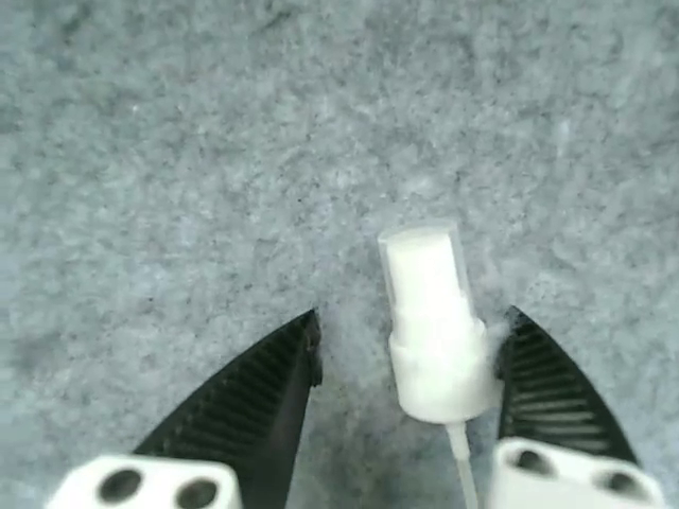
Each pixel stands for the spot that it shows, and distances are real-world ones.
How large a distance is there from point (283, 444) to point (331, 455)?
0.036 metres

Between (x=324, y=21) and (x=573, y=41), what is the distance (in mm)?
54

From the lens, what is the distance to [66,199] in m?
0.107

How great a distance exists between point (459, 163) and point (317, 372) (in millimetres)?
61

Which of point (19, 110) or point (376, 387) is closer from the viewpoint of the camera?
point (19, 110)

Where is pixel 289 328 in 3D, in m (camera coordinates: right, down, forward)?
(-0.012, 0.018, 0.114)

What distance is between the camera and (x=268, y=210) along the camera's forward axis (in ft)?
0.360

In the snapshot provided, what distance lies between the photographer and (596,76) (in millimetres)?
105

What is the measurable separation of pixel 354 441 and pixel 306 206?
0.065 m

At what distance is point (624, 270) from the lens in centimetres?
11.8

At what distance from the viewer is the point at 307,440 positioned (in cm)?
12.7

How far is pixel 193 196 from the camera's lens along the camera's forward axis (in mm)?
108

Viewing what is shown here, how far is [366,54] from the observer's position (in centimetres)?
10.2

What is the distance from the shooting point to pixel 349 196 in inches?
4.32

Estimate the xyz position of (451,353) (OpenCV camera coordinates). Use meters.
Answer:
(0.024, 0.022, 0.103)

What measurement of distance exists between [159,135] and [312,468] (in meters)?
0.093

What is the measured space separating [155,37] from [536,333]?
10.4 cm

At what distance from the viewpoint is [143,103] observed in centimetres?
10.2

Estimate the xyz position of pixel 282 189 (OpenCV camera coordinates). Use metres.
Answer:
(-0.013, -0.014, 0.109)

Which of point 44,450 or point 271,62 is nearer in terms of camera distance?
point 271,62
